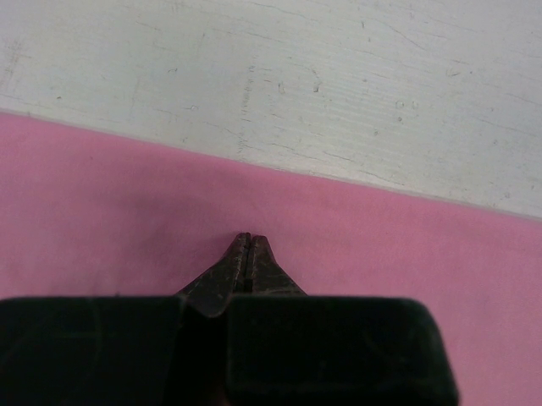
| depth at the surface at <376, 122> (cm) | 16.0 |
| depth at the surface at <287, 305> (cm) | 3.4 |
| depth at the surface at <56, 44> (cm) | 15.1 |
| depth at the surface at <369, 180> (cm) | 15.9 |
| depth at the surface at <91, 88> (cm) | 15.1 |
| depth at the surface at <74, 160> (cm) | 14.9 |
